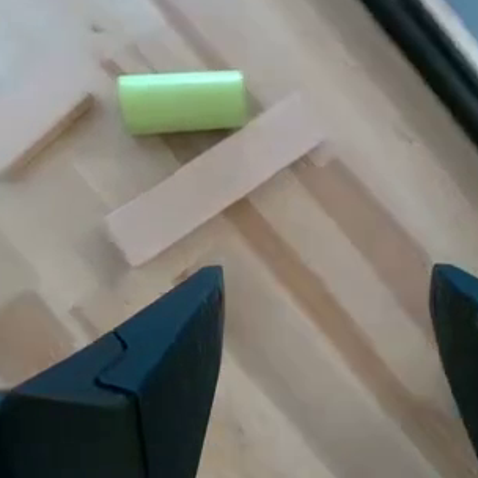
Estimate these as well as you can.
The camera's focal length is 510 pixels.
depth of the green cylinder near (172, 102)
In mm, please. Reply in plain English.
The green cylinder near (172, 102) appears at a camera distance of 248 mm.
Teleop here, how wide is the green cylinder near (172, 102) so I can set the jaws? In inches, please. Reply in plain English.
The green cylinder near (172, 102) is roughly 1.1 in across.
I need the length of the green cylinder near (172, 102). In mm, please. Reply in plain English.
Lengthwise, the green cylinder near (172, 102) comes in at around 60 mm.
